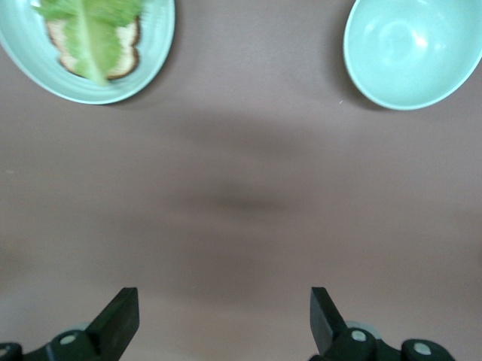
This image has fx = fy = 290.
[request] sideways move needed to align with the light blue plate @ (24, 39)? No need to be exact.
[reply] For the light blue plate @ (24, 39): 24 centimetres left.
[request] image from the wrist: is it up or down to get on the light blue plate @ (24, 39)
[reply] The gripper should go up.
[request] If we only count the gripper's forward direction, how far is the light blue plate @ (24, 39) from the fingertips? No need to be exact.
[reply] That'd be 18 centimetres.
